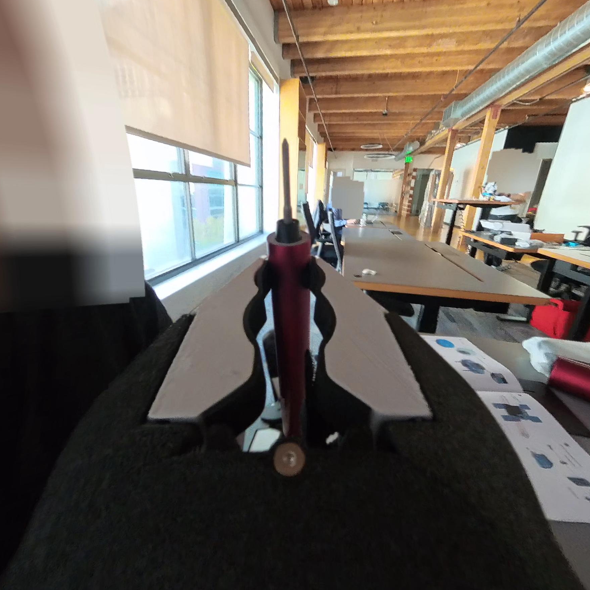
The estimated depth of the spot at pixel (180, 276) from the camera is 2.5m.
The estimated depth of the spot at pixel (118, 326) from the camera is 0.3m.
The estimated depth of the spot at pixel (512, 268) from the camera is 4.3m.
